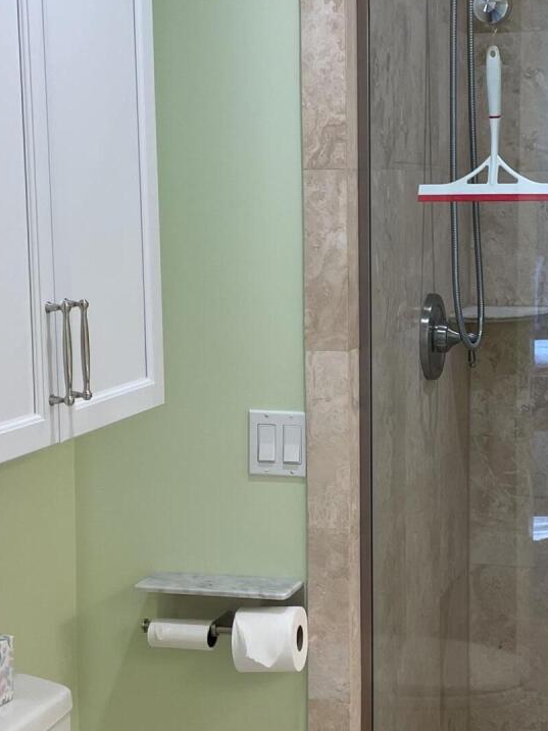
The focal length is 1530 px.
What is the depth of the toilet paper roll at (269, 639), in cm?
260.4
